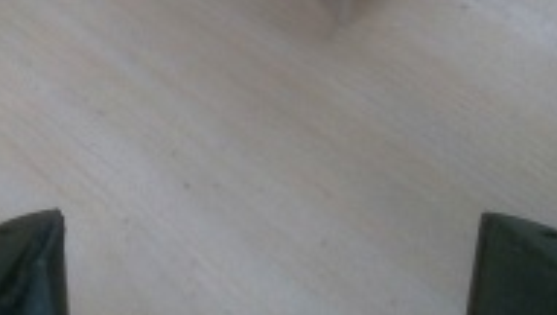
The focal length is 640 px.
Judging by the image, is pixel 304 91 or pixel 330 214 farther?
pixel 304 91

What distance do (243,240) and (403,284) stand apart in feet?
0.117

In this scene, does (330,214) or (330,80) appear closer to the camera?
(330,214)

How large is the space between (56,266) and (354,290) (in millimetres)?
70

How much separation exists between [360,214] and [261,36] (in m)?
0.059

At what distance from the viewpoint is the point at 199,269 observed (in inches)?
5.31

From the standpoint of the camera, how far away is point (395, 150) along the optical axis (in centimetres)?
15.8

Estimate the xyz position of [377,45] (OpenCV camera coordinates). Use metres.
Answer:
(0.026, -0.030, 0.177)

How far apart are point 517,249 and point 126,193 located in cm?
8.7

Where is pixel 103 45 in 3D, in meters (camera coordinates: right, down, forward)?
(-0.047, -0.030, 0.169)

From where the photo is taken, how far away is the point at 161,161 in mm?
150

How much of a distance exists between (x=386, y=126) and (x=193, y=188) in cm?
5.1

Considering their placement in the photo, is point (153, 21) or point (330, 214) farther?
point (153, 21)

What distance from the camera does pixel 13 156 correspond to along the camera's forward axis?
14.7 cm

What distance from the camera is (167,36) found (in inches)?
6.81

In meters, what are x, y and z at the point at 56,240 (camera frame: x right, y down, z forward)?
(-0.031, 0.012, 0.085)

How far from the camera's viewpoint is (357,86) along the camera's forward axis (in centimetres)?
16.8

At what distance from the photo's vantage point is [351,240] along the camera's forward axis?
142mm

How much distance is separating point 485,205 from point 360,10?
66 millimetres

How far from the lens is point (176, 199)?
14.4 centimetres

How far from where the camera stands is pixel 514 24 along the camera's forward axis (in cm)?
18.7
